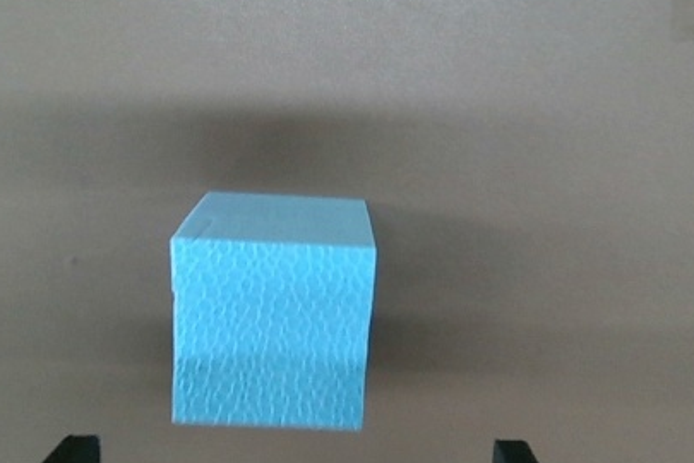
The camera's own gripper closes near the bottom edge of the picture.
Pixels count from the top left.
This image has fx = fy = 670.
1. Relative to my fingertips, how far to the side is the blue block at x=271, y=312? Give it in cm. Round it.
1 cm left
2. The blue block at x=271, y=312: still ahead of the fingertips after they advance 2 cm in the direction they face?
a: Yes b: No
a: Yes
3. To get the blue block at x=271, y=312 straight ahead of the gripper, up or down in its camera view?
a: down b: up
b: up
